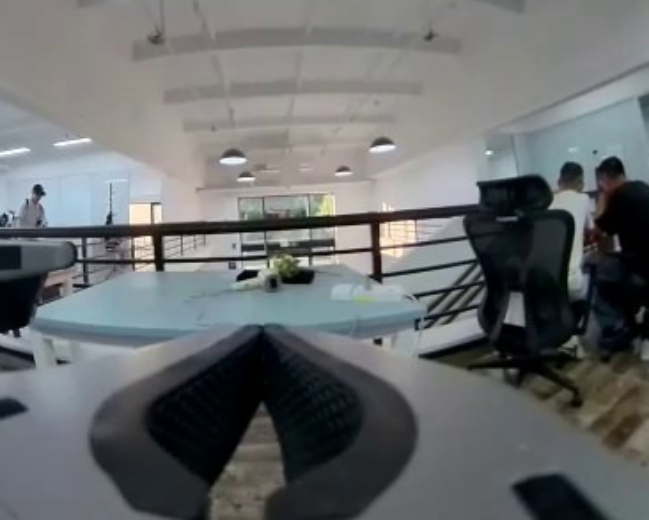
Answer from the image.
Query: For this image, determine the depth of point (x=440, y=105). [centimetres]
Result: Maybe 476.7 centimetres.
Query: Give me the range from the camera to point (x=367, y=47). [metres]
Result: Around 3.406 metres.
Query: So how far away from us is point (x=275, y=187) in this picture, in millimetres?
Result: That's 7520 millimetres.
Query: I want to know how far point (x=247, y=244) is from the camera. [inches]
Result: Roughly 341.1 inches from the viewpoint.
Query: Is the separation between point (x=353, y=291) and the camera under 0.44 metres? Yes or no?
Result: no
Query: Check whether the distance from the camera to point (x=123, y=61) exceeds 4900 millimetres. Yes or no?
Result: no
